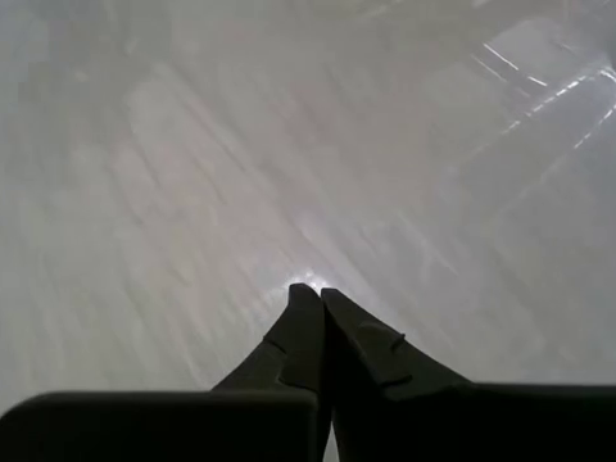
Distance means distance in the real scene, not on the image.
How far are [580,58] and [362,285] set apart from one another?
163 millimetres

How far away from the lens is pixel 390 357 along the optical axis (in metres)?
0.068

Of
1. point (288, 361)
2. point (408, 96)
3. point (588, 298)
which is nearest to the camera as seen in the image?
point (288, 361)

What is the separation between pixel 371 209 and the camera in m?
0.155

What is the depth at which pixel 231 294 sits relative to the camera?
135 millimetres

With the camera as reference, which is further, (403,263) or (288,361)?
(403,263)

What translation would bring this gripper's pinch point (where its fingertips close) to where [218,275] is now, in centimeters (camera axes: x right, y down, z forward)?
(-3.3, -0.4, 2.8)

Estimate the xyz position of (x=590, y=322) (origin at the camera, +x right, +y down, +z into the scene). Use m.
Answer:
(0.095, 0.031, 0.144)

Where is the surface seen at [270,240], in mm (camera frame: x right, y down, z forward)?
(-14, 3, 145)

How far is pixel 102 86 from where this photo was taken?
169 millimetres

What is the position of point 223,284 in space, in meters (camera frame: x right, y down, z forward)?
(-0.028, 0.018, 0.136)

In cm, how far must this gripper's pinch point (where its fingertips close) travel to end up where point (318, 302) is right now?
1.5

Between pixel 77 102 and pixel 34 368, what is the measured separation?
0.106m

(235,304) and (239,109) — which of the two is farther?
(239,109)

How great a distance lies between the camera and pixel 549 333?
140 millimetres

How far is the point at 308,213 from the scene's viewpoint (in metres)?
0.151

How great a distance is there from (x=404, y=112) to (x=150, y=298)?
12.6 centimetres

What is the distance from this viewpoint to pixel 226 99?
17.2 centimetres

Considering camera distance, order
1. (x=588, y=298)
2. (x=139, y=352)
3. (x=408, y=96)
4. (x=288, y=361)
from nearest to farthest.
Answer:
(x=288, y=361) < (x=139, y=352) < (x=588, y=298) < (x=408, y=96)

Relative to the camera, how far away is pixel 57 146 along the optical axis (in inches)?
6.03

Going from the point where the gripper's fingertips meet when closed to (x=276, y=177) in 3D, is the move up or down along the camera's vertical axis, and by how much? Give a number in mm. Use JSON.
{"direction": "up", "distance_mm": 39}

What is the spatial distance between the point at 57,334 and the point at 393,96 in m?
0.158

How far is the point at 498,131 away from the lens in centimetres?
17.9

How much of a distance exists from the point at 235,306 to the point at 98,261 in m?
0.050

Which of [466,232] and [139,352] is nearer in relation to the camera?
[139,352]

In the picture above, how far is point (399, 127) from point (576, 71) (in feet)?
0.315

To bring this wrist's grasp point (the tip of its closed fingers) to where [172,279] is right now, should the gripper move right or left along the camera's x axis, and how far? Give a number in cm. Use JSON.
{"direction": "left", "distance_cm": 4.9}
